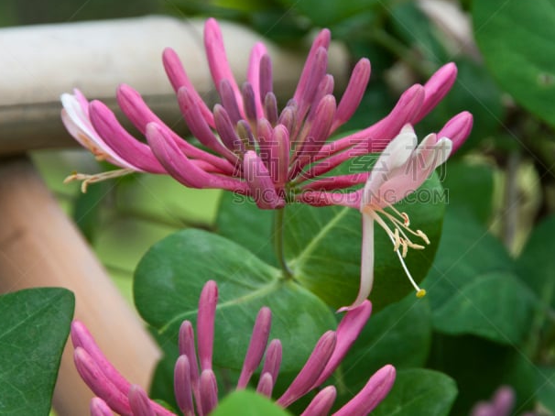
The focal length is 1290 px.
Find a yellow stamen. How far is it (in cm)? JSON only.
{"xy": [400, 238], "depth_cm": 27.3}
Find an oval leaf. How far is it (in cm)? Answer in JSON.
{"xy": [236, 296], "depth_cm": 28.4}
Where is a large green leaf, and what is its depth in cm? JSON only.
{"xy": [548, 46], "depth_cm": 37.8}
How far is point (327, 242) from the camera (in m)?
0.30
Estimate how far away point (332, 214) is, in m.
0.30
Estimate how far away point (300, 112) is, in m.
0.28
